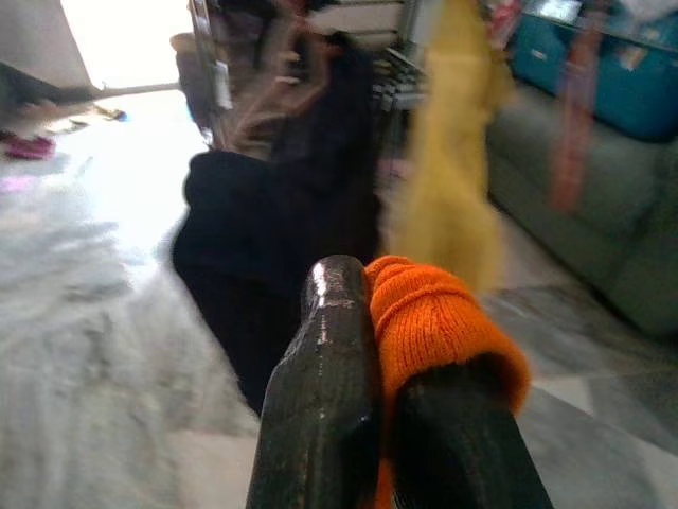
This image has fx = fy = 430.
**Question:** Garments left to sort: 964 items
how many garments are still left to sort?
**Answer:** There are 964 items left to sort.

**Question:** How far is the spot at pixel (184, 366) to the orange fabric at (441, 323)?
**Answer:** Around 1.040 m, point to point.

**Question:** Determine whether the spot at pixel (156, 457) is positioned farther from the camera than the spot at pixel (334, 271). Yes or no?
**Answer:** yes

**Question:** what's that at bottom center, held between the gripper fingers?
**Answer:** It's a piece of orange knitted fabric.

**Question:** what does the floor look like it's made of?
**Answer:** It looks like polished marble or similar stone tiles.

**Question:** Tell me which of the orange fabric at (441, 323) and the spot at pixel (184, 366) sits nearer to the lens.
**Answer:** The orange fabric at (441, 323), by the look of it.

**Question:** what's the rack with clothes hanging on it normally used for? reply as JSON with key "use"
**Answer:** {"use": "hanging or drying clothes"}

